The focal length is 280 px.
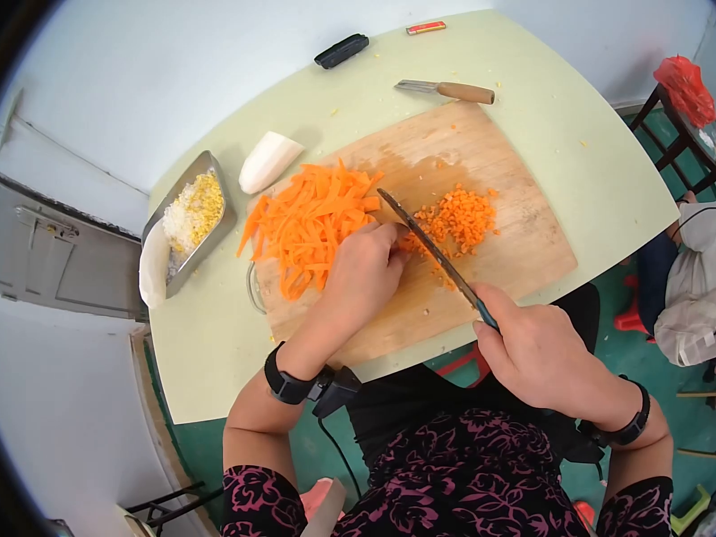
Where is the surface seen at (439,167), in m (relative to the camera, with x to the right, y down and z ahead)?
(0.098, -0.124, 0.311)

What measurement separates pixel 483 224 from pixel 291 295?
0.24 meters

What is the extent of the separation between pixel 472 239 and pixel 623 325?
1.07m

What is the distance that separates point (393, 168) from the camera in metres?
0.33

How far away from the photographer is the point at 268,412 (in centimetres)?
25.2

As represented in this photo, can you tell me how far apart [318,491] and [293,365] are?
1.08 m

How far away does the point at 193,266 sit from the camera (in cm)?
42.0

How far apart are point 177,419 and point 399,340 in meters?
0.60

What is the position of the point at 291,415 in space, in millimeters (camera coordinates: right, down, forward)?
(-76, 158, 264)

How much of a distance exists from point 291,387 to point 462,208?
262 millimetres

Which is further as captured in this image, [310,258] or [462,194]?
[310,258]

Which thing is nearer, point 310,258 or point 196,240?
point 310,258

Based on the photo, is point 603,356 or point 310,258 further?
point 603,356

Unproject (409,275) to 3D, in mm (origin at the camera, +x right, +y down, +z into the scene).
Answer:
(57, 8, 297)

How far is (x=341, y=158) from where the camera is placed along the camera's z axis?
356 mm

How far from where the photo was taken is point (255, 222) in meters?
0.37

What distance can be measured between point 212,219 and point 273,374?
0.30 m

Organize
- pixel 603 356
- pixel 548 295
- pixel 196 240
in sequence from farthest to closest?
pixel 603 356
pixel 196 240
pixel 548 295

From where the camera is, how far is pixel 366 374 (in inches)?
12.23

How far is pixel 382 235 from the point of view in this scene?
24.3 centimetres

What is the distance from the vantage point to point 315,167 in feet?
1.19

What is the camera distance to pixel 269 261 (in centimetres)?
35.6

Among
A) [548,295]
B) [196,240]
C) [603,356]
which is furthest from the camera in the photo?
[603,356]
